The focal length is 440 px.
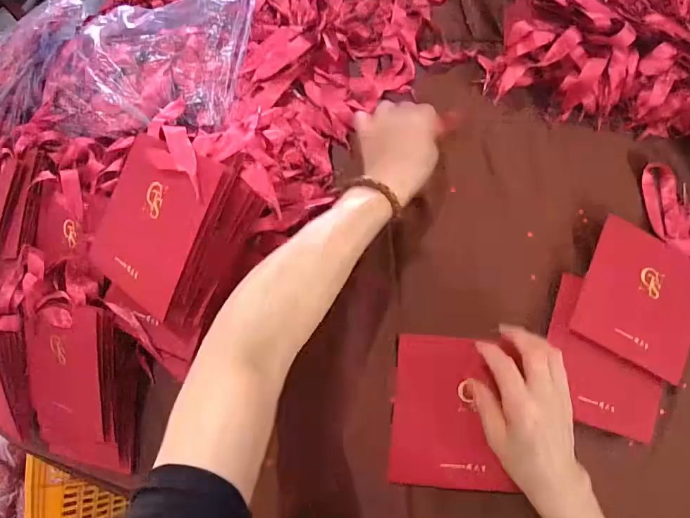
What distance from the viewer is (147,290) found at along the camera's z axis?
1.166 feet

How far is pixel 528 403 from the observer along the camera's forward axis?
281mm

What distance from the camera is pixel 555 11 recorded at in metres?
0.390

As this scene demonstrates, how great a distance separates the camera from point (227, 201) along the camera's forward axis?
35.5cm

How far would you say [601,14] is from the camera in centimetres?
35.4

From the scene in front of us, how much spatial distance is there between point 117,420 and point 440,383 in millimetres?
335

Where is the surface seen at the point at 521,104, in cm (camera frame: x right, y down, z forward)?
(20.5, -19.1, 46.7)

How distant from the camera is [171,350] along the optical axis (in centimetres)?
37.5

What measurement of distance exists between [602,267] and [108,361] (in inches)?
19.94

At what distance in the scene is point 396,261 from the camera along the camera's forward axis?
1.410 feet

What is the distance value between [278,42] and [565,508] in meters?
0.565

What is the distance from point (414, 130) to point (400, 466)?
1.015ft

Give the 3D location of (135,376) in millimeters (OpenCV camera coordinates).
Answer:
(-229, 119, 418)

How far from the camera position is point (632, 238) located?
0.380 metres

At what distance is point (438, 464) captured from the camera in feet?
1.167

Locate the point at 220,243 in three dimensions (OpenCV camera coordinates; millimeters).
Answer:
(-107, -15, 362)
